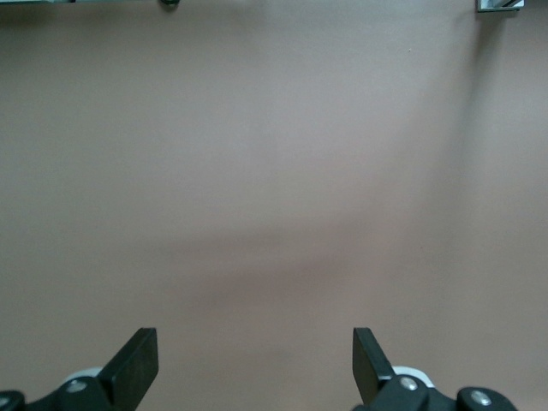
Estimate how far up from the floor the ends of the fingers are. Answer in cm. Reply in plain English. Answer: The tips are 42.7 centimeters up.
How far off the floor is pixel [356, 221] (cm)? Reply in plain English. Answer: Its height is 0.0 centimeters.
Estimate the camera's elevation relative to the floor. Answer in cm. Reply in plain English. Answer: It's 58.3 centimeters up.
